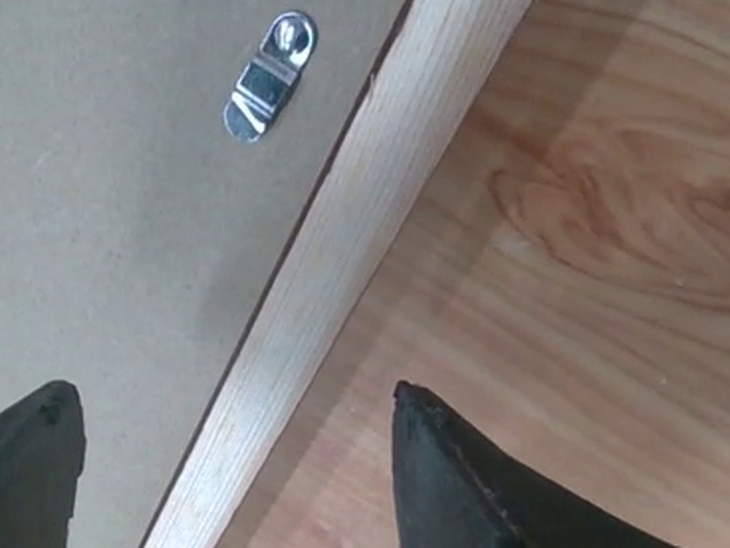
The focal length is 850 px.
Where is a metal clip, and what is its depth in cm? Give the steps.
Pixel: (266, 82)
Edge pixels: (234, 134), (308, 17)
Apparent size = √((308 - 234)² + (134 - 17)²) = 138 px
True size ≈ 2.5 cm
Depth = focal length × true size / apparent size = 850 × 2.5 / 138 = 15.4 cm
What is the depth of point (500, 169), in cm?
14.2
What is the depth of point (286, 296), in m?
0.166
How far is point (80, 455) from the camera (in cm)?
14.9
